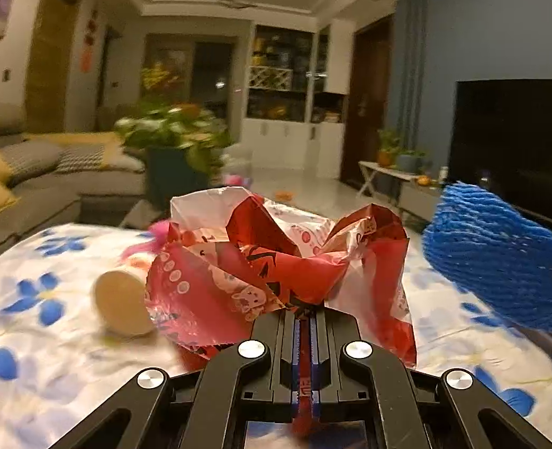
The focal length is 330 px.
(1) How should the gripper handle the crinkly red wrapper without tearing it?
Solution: Pinch it gently by a gathered fold and lift it slowly, without tugging at the thin edges.
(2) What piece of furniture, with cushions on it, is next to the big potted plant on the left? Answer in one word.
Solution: Sofa
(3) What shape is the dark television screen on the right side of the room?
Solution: It is a flat rectangle.
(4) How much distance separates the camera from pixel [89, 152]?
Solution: That's 6.3 ft.
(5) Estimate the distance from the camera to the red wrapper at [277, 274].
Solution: Estimated at 0.4 ft.
